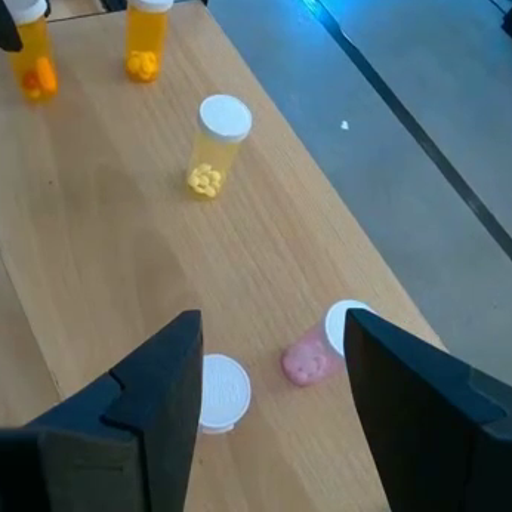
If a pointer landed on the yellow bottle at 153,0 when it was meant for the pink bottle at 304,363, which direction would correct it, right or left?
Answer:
right
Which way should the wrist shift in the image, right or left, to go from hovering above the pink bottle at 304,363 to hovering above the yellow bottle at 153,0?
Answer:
left
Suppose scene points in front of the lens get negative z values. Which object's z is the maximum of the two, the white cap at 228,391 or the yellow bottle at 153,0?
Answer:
the white cap
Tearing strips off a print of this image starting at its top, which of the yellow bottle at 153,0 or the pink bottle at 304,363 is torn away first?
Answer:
the yellow bottle
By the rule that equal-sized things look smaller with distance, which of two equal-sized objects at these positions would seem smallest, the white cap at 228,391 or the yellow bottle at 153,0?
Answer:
the yellow bottle
